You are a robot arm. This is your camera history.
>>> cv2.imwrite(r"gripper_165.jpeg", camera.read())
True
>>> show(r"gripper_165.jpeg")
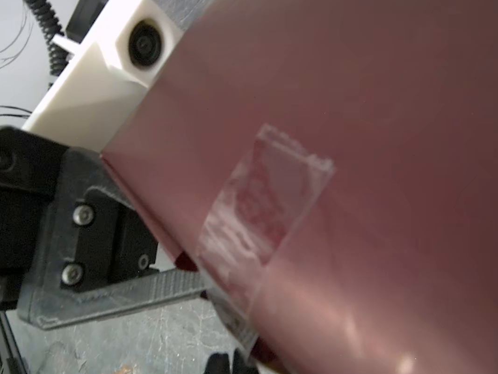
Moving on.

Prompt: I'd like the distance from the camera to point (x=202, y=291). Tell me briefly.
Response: Point (x=202, y=291) sits 105 mm from the camera.

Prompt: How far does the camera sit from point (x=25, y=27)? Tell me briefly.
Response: The range from the camera to point (x=25, y=27) is 566 mm.

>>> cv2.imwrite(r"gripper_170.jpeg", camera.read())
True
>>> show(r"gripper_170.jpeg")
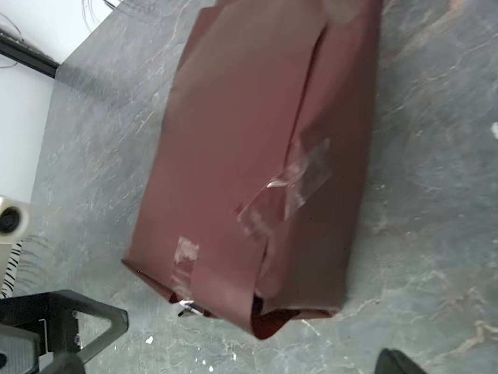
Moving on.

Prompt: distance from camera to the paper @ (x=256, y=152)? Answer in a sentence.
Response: The paper @ (x=256, y=152) has a depth from the camera of 167 mm.

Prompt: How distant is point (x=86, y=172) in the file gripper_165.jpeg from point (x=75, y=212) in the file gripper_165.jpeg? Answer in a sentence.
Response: A string stretched from point (x=75, y=212) in the file gripper_165.jpeg to point (x=86, y=172) in the file gripper_165.jpeg would measure 15 mm.

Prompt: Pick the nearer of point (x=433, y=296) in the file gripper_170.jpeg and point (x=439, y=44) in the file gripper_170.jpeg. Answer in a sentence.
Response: In the depth comparison of point (x=433, y=296) in the file gripper_170.jpeg and point (x=439, y=44) in the file gripper_170.jpeg, the closer one is point (x=433, y=296) in the file gripper_170.jpeg.

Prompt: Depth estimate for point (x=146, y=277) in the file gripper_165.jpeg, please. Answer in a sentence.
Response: In camera coordinates, point (x=146, y=277) in the file gripper_165.jpeg has a depth of 108 mm.

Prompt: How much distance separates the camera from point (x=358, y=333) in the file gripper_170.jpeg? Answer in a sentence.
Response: From the lens, point (x=358, y=333) in the file gripper_170.jpeg is about 197 mm away.

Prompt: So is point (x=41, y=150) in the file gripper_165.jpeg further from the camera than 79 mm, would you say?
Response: Yes

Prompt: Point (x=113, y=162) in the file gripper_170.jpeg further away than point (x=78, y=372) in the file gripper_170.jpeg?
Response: Yes

